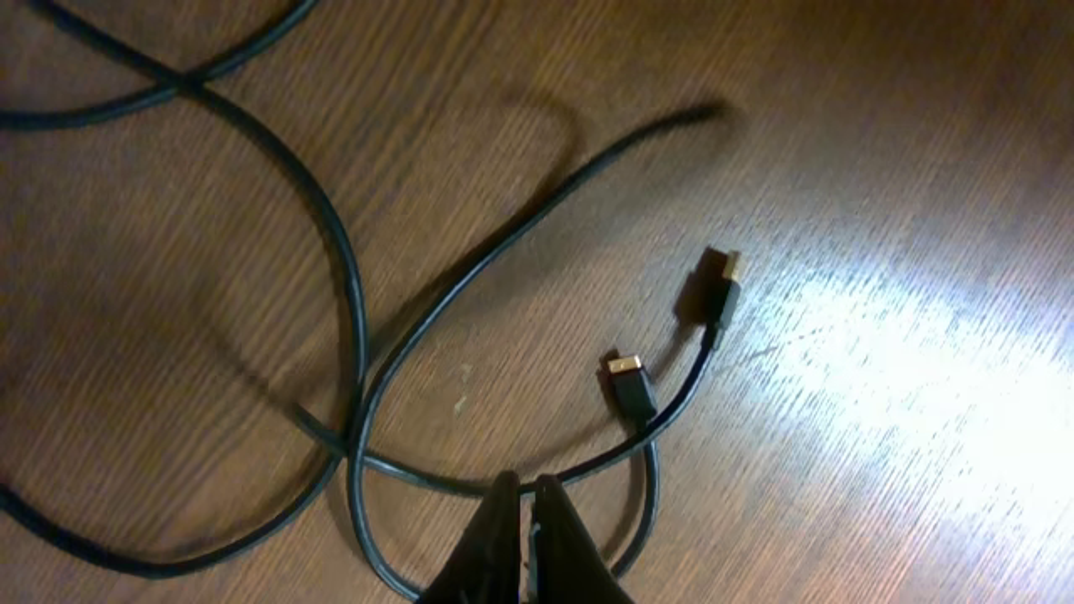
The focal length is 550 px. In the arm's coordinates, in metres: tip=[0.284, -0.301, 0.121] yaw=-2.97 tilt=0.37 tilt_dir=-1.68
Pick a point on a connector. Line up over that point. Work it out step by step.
Connector: at (628, 376)
Where the gripper would land: (499, 361)
Offset right in the picture ≈ 0.054 m
Offset up in the picture ≈ -0.006 m
Picture right, in the arm's axes = (cos(yaw), sin(yaw)) = (cos(-2.97), sin(-2.97)) = (-0.985, -0.171)
Picture up, in the arm's axes = (-sin(yaw), cos(yaw)) = (0.171, -0.985)
Move = offset right * picture right + offset up * picture up = 0.054 * (-0.985, -0.171) + (-0.006) * (0.171, -0.985) = (-0.054, -0.003) m
New position = tip + move = (0.284, -0.301) + (-0.054, -0.003) = (0.230, -0.304) m
Distance to move = sqrt((-0.054)^2 + (-0.003)^2) = 0.054 m
Lined up before the move (within 0.02 m)? 0.054 >= 0.02, so no
